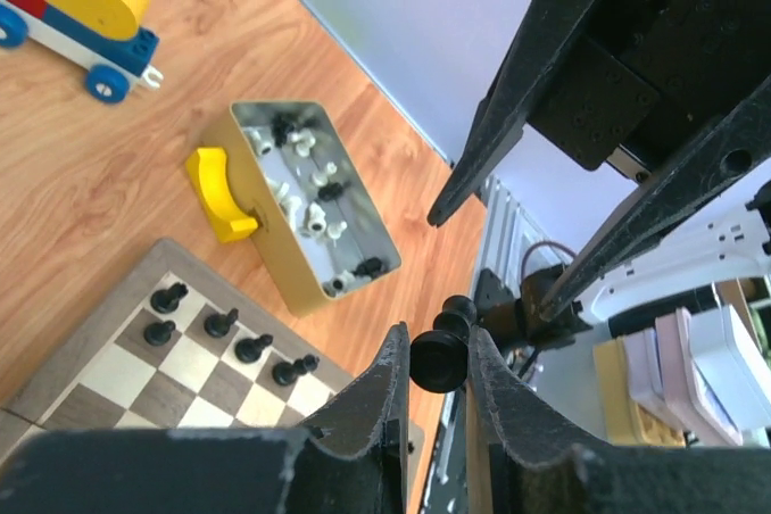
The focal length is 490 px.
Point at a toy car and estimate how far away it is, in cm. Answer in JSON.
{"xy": [91, 31], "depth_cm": 34.4}
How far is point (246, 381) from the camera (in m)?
0.360
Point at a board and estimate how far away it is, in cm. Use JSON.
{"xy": [114, 381], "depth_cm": 29.6}
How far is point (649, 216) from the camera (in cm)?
16.7
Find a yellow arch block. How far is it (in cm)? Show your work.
Pixel: (231, 224)
Endpoints: (200, 148), (240, 239)
Size in pixels = sqrt((240 - 200)**2 + (239 - 148)**2) = 99 px
Actual size ~ 8.0 cm
Depth = focal length * actual size / size in pixels = 490 * 8.0 / 99 = 39.6 cm
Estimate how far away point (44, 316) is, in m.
0.302
